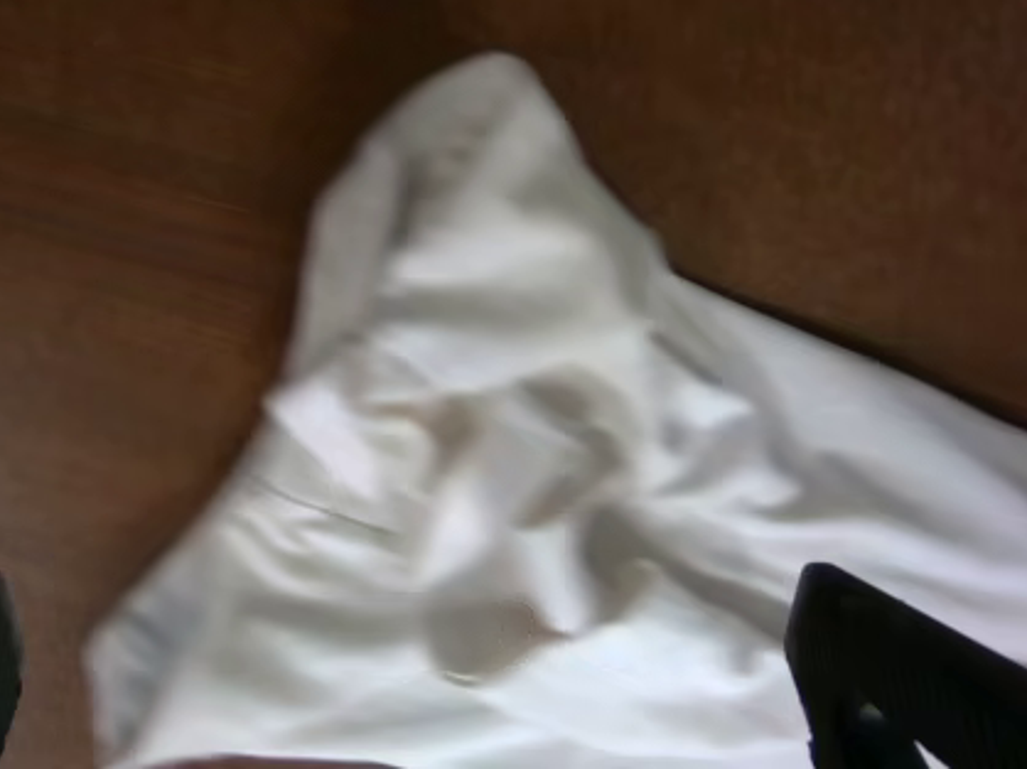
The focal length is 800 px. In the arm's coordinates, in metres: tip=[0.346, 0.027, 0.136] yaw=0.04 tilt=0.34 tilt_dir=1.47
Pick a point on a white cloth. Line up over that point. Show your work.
White cloth: pixel (563, 460)
Where the gripper would land: (383, 380)
Error right in the image ≈ 0.056 m
Error up in the image ≈ -0.026 m
Image right, in the arm's axes = (cos(yaw), sin(yaw)) = (cos(0.04), sin(0.04)) = (0.999, 0.040)
Image up, in the arm's axes = (-sin(yaw), cos(yaw)) = (-0.040, 0.999)
Move = error right · image right + error up · image up = 0.056 · (0.999, 0.040) + (-0.026) · (-0.040, 0.999) = (0.057, -0.024) m
New position = tip + move = (0.346, 0.027) + (0.057, -0.024) = (0.403, 0.003) m
Length of the move = √(0.057² + (-0.024)²) = 0.062 m
Lined up already (within 0.02 m)? 0.062 ≥ 0.02, so no
